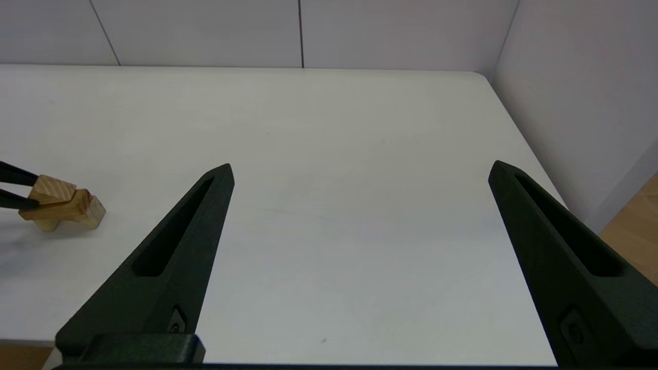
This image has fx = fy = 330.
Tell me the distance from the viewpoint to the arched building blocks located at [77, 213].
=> roughly 379 millimeters
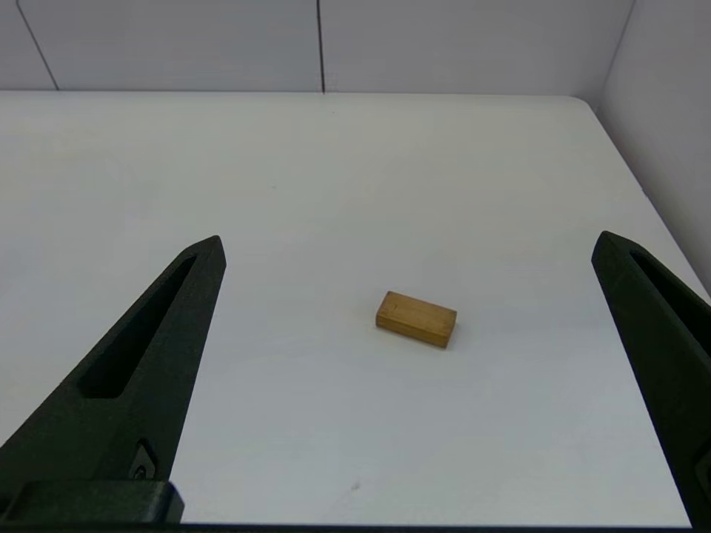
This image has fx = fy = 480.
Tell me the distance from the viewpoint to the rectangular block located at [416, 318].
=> roughly 354 millimeters
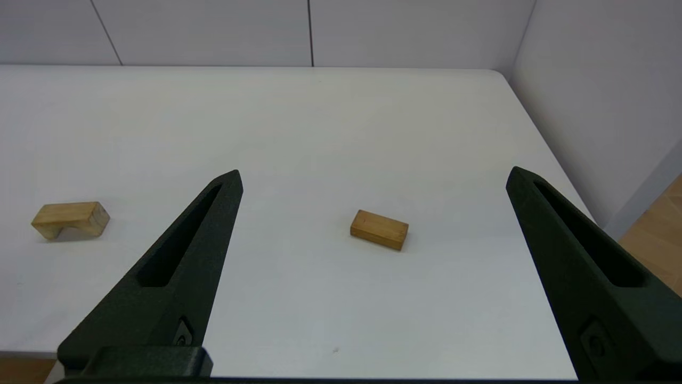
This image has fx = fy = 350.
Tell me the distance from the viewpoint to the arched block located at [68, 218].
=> roughly 367 millimeters
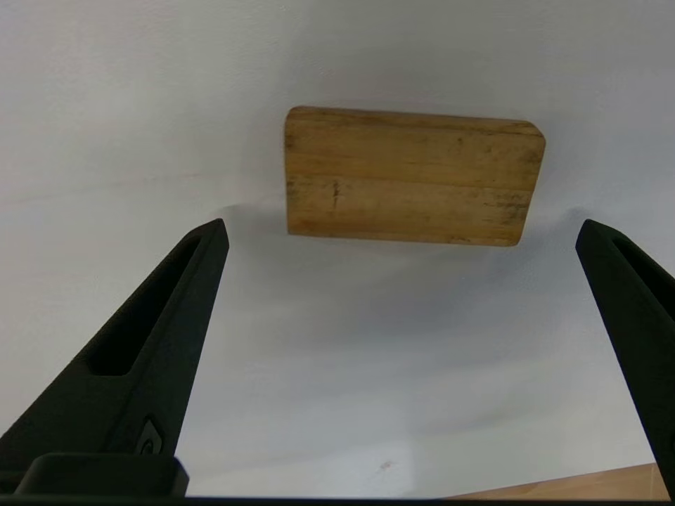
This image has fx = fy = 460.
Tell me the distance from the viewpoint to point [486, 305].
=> roughly 156 millimeters
